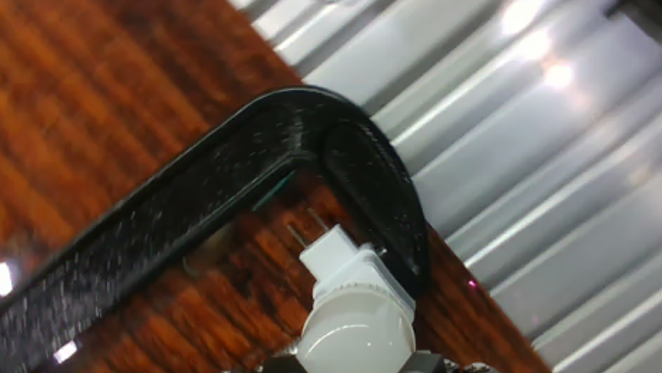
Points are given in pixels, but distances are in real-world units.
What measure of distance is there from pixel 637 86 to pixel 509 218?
100 millimetres

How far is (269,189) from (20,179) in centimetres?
13.8

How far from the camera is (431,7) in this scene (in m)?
0.342

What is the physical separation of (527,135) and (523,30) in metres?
0.057

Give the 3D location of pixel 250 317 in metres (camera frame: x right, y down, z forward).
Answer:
(-0.046, 0.074, 0.364)

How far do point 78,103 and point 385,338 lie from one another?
224 mm

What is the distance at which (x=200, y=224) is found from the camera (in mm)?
350

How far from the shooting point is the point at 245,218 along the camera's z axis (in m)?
0.358

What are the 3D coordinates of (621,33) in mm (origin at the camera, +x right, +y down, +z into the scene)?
(157, -83, 338)

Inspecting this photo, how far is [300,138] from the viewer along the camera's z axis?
34.0cm

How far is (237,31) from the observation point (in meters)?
0.348

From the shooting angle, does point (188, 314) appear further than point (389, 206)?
Yes

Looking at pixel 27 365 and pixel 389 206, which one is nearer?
pixel 389 206

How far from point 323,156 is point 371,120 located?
0.032m

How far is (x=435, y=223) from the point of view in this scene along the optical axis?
355 mm

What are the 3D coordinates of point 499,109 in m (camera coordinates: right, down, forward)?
(0.093, -0.043, 0.346)

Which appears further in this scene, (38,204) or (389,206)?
(38,204)

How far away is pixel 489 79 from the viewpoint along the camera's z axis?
34.5cm

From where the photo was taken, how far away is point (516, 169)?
34.9 centimetres

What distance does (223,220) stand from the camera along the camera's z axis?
0.351m

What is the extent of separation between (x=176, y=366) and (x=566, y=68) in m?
0.275
